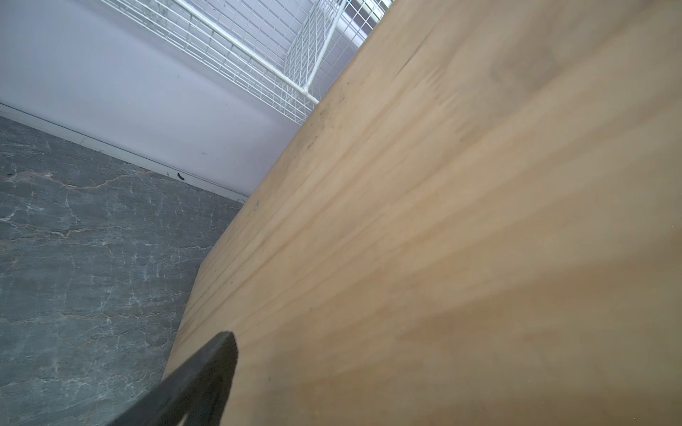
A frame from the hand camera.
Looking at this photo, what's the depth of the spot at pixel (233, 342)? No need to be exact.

9 centimetres.

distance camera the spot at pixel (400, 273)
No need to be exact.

6 centimetres.

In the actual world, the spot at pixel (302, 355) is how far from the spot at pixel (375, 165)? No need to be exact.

7 centimetres.

